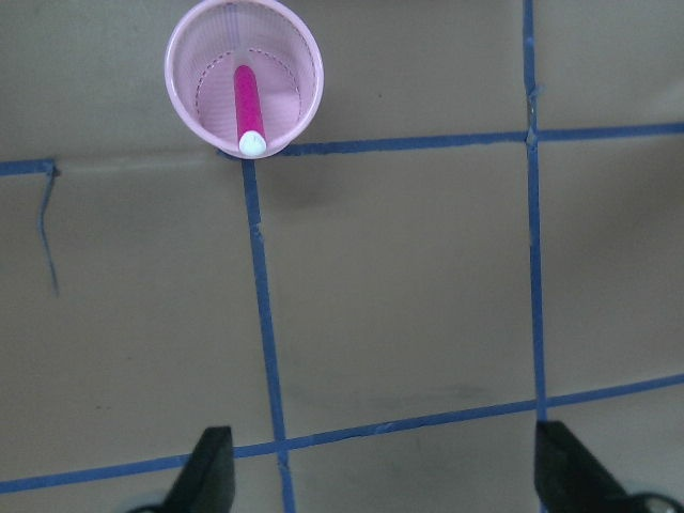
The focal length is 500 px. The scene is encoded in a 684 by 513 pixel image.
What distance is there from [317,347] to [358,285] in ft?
0.20

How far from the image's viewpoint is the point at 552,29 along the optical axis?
0.41 meters

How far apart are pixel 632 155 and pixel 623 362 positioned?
0.19 m

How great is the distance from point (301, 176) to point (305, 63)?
0.10m

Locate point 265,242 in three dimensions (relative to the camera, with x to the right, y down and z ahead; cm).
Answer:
(-6.3, -1.2, 39.9)

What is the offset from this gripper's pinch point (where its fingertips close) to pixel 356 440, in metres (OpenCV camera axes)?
(-0.001, 0.104, 0.275)

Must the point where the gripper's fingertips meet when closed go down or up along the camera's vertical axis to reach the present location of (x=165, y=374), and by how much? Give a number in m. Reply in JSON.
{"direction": "down", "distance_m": 0.037}

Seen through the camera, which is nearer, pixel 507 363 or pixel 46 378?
pixel 46 378

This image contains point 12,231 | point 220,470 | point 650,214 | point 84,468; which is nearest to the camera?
point 220,470

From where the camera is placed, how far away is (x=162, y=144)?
377 millimetres

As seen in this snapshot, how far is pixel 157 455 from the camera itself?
1.340ft

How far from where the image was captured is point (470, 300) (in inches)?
17.10

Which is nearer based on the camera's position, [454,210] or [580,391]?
[454,210]

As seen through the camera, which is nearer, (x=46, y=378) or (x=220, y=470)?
(x=220, y=470)

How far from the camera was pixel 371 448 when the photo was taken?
438 mm

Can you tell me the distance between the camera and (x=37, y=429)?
0.39 meters

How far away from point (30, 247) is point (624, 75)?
50.5 cm

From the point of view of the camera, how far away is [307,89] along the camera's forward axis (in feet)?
1.08

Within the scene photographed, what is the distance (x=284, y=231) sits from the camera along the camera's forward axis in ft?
1.31

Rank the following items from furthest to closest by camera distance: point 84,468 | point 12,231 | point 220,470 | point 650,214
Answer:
point 650,214
point 84,468
point 12,231
point 220,470

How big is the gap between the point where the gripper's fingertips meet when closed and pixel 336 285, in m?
0.26

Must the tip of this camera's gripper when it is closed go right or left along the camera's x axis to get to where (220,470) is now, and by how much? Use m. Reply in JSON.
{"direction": "left", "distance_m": 0.044}

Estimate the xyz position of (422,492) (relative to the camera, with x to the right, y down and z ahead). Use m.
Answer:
(0.071, 0.214, 0.452)

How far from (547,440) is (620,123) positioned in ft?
1.28

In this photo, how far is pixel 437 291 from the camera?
428 mm

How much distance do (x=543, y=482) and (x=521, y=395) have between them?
13.33 inches

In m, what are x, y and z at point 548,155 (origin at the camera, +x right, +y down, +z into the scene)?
(0.176, -0.087, 0.428)
